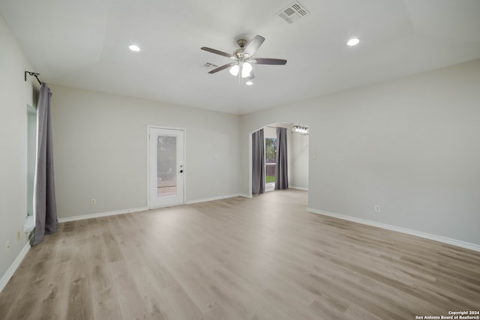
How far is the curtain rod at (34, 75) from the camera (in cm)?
287.1
